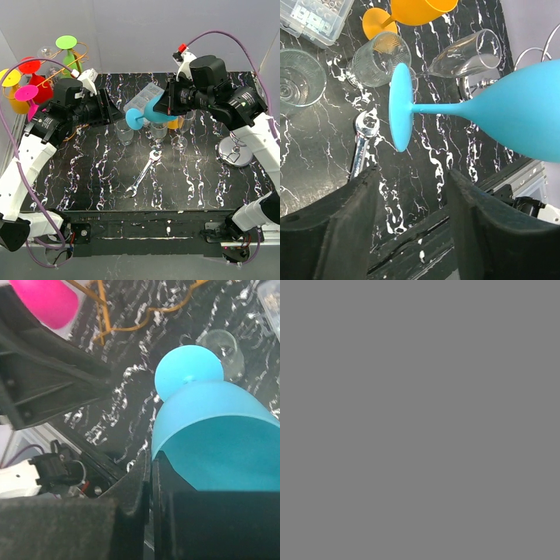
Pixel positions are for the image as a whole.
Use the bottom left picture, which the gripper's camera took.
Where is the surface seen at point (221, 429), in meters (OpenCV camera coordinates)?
(0.059, 0.007, 0.180)

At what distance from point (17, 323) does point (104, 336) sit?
47.9cm

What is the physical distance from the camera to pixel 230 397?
0.423ft

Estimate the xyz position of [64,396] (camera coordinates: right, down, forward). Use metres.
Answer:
(-0.066, -0.021, 0.227)

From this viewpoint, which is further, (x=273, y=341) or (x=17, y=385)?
(x=273, y=341)

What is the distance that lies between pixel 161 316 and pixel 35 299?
27.2 centimetres

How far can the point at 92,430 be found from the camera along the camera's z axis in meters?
0.66

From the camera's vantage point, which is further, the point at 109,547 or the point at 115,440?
the point at 115,440

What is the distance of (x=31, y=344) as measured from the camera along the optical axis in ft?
0.68

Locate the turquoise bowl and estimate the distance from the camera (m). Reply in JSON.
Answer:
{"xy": [223, 432], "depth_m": 0.178}

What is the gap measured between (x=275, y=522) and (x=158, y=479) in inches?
2.59

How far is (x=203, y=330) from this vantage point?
1.712 feet

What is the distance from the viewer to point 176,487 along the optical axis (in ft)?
0.28

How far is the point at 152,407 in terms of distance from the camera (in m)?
0.57

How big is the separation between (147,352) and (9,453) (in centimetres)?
57.0

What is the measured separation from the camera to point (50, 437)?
29.24 inches

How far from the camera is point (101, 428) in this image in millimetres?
645
